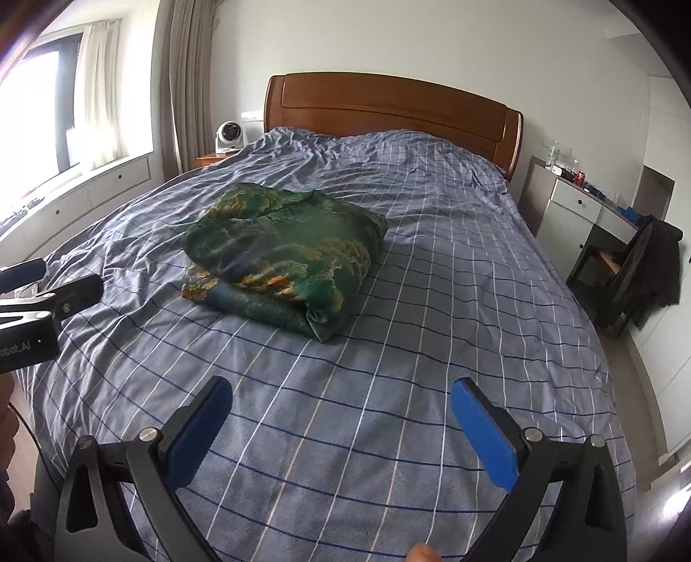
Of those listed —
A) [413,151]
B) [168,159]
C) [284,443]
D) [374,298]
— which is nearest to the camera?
[284,443]

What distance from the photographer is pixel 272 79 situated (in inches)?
56.46

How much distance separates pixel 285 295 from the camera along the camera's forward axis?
12.64 inches

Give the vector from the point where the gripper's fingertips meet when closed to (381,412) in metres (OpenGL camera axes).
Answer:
(0.045, -0.089, -0.142)

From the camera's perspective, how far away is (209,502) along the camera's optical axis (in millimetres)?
169

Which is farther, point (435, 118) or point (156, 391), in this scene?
point (435, 118)

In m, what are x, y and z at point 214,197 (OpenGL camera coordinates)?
(-0.400, 0.320, -0.735)

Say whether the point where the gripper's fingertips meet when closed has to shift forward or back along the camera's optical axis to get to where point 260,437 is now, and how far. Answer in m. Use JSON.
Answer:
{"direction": "forward", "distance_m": 0.104}

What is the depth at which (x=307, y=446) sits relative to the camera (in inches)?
9.14

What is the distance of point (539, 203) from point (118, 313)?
1.993 metres

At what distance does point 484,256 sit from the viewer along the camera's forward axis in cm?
57.5

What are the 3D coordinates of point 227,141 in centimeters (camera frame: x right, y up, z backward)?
(-90.9, 126.4, -173.0)

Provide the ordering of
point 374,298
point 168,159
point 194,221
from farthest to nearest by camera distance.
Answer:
1. point 168,159
2. point 194,221
3. point 374,298

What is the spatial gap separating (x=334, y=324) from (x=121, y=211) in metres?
0.892

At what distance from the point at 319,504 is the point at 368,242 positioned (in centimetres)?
37.3

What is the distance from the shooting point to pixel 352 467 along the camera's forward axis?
0.219 meters

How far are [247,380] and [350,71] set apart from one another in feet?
6.557

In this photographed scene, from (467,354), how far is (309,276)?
24.8 centimetres

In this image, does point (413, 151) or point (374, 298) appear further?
point (413, 151)

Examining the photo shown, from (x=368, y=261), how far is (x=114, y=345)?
1.370ft

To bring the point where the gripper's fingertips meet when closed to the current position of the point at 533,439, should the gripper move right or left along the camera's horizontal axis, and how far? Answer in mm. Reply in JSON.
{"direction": "right", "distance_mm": 59}

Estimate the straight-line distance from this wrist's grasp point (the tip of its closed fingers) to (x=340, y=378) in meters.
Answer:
0.186

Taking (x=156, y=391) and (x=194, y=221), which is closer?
(x=156, y=391)

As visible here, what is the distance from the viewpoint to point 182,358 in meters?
0.302

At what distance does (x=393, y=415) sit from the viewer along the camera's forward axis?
26.8 centimetres

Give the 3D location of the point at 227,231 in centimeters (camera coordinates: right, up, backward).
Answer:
(-15.8, 9.3, -34.2)

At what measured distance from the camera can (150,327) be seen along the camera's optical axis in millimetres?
331
